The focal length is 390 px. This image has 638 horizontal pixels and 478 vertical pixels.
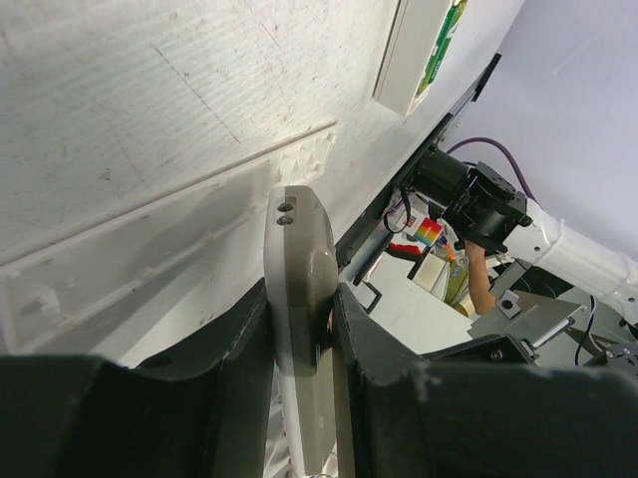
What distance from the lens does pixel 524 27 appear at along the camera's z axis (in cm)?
62.2

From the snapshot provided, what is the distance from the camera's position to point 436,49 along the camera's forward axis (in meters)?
0.174

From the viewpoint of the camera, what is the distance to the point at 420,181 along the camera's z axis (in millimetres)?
515

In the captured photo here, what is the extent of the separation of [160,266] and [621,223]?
86.8 centimetres

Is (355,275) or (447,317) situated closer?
(355,275)

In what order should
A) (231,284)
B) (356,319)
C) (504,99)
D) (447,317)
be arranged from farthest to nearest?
1. (447,317)
2. (504,99)
3. (231,284)
4. (356,319)

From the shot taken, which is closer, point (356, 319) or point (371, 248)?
point (356, 319)

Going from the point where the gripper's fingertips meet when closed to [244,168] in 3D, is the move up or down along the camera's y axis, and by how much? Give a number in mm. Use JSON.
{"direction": "up", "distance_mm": 42}

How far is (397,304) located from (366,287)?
0.311 meters

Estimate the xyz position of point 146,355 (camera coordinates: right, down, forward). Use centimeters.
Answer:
(-6.6, 4.3, 15.2)

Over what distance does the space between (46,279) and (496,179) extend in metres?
0.498

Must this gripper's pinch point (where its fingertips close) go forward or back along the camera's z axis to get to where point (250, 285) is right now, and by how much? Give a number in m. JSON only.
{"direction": "forward", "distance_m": 0.069}

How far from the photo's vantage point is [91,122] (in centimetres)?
7.3

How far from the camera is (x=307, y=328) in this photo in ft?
0.407

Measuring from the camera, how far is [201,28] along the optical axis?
0.083 metres

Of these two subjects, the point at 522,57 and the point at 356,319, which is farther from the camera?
the point at 522,57

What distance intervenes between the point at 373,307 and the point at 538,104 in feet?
6.514

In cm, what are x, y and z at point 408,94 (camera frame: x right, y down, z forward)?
(4.6, -7.5, 19.6)

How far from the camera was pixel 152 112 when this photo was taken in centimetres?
8.4

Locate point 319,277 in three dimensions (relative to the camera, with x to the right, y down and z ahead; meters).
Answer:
(0.001, 0.011, 0.123)

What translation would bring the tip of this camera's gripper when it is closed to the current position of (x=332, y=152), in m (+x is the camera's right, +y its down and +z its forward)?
(0.013, -0.065, 0.058)

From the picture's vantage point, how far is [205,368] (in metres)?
0.067

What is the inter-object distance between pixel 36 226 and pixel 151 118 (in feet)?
0.104

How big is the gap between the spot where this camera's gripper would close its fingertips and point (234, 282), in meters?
0.056

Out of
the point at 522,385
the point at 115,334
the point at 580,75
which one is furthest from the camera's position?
the point at 580,75

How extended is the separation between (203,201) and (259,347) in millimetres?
48

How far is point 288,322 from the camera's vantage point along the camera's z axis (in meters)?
0.123
